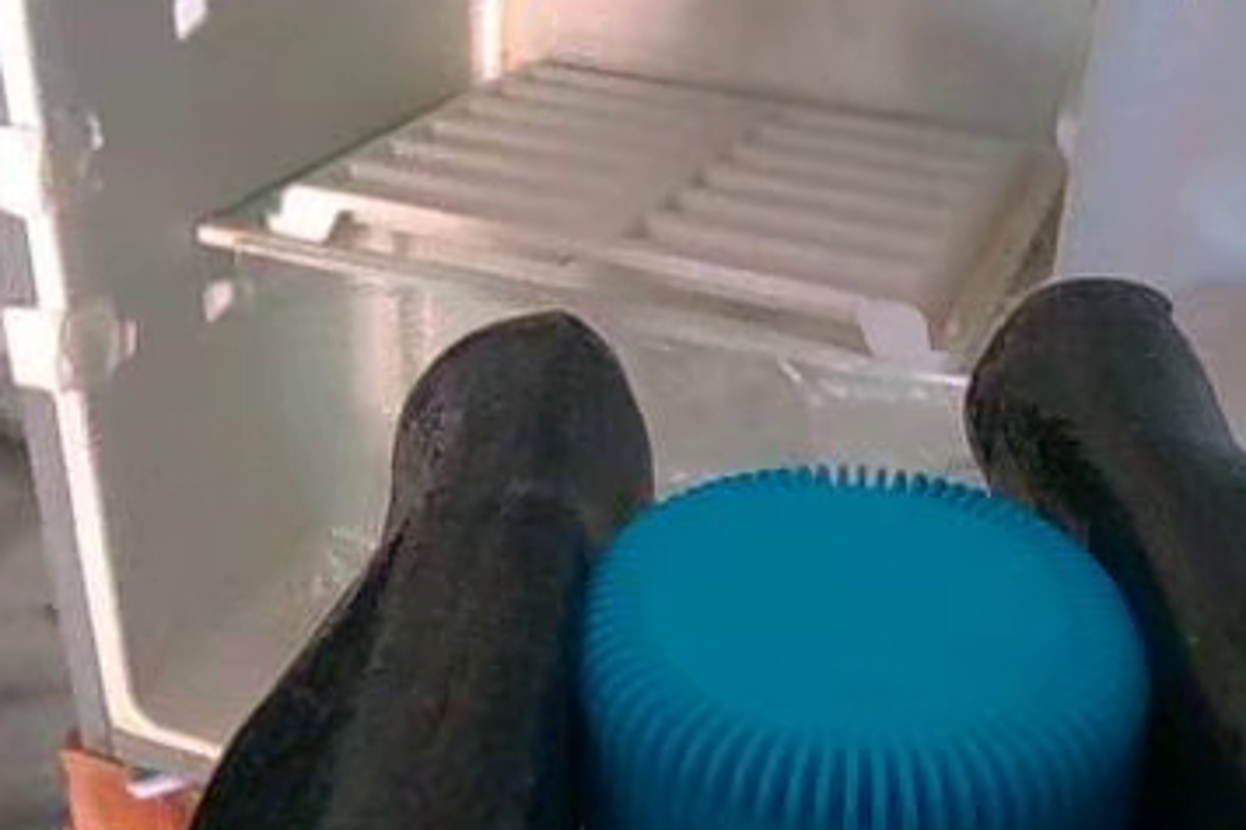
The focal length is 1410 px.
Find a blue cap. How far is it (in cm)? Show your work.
Location: (859, 681)
Opposite edges: (587, 750), (1132, 782)
Span in the image = √((1132 - 587)² + (782 - 750)²) = 546 px
Actual span ≈ 2.6 cm
Depth = focal length · actual span / span in the image = 1410 · 2.6 / 546 = 6.7 cm
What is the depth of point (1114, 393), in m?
0.09
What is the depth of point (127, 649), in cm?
64.2
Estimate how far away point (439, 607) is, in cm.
6.8
